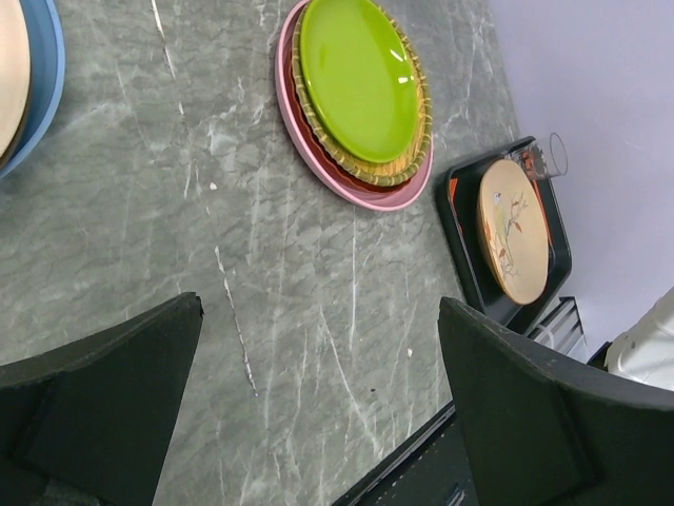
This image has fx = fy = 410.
Compute the depth of the spot at (182,121) in camera coordinates. I'd estimate 0.279 m.
Need depth of the spot at (116,27) from the camera. Maybe 0.258 m.
how far the spot at (176,61) from the spot at (93,231) 0.133 m or so.
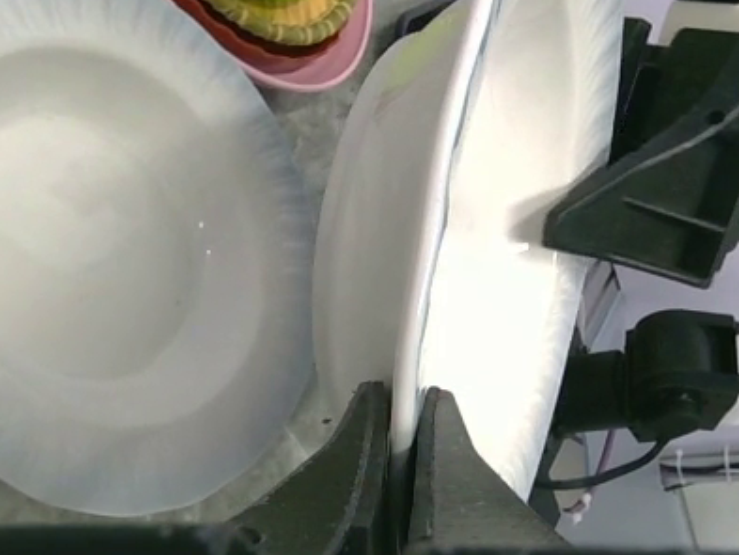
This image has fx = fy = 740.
Compute the depth of the spot at (21,501) in camera coordinates. I'd estimate 0.239 m.
Need depth of the spot at (365,467) from the camera. Maybe 0.097 m.
how far the spot at (66,441) from the spot at (234,57) 0.159 m or so.
